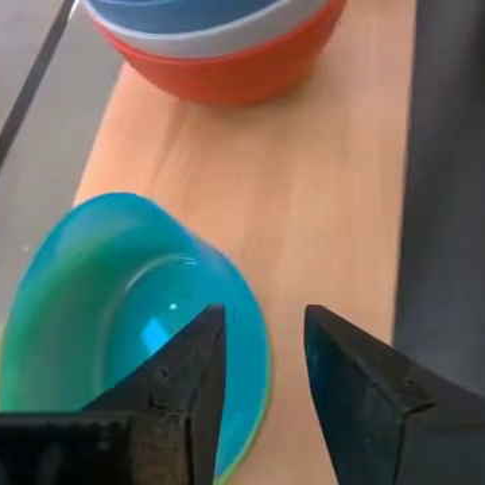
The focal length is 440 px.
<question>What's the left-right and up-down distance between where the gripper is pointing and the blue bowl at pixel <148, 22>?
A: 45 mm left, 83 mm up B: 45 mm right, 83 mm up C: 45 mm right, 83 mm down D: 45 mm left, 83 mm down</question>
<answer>A</answer>
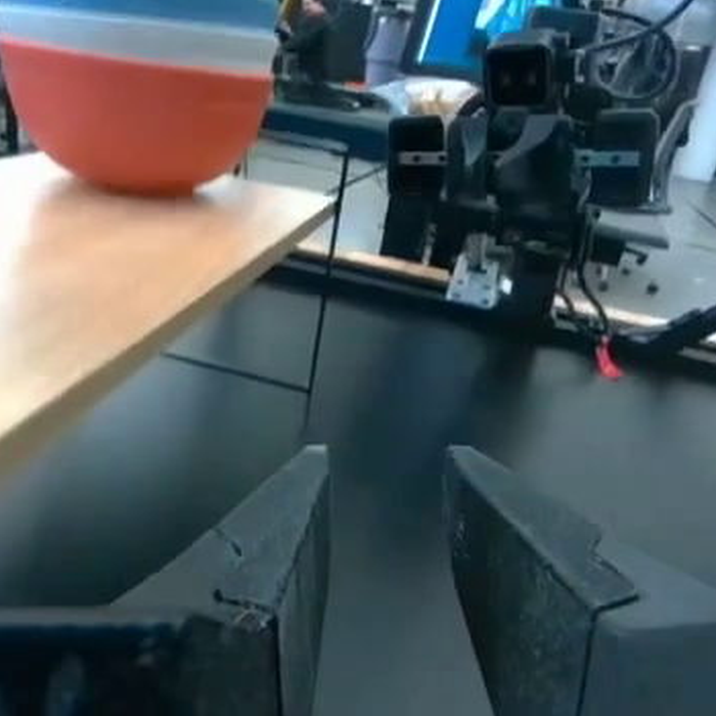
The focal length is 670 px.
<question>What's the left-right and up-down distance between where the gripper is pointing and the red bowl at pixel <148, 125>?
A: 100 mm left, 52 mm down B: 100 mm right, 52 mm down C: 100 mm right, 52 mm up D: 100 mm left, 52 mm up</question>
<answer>D</answer>
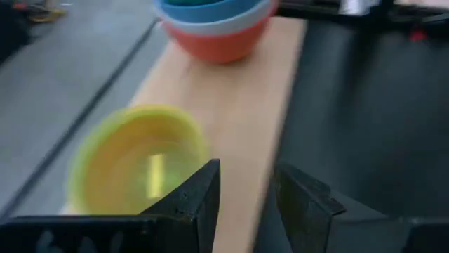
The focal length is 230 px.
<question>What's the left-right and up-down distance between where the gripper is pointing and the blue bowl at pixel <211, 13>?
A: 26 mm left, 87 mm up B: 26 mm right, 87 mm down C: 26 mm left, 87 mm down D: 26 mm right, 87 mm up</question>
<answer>A</answer>
